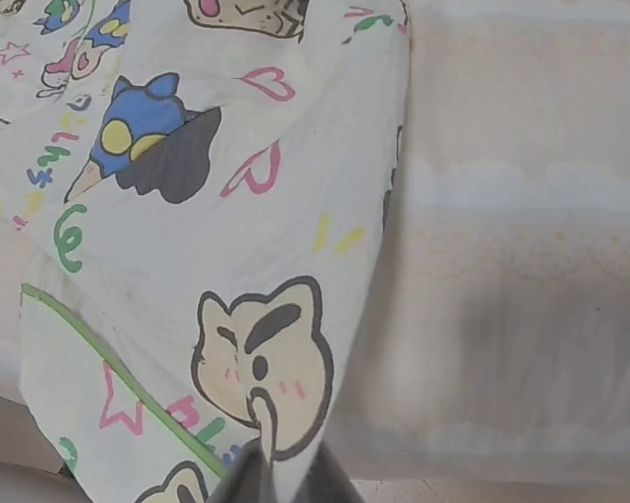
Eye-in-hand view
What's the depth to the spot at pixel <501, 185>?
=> 11.5 cm
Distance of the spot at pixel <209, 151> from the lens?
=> 11.8 cm
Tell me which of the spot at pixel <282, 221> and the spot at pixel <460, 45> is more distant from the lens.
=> The spot at pixel <460, 45>
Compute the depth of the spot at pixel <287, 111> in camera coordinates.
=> 11.9 cm
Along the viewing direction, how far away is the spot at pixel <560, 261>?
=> 10.6 cm
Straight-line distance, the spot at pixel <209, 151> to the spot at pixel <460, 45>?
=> 9.6 cm
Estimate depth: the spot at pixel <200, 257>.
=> 10.8 cm
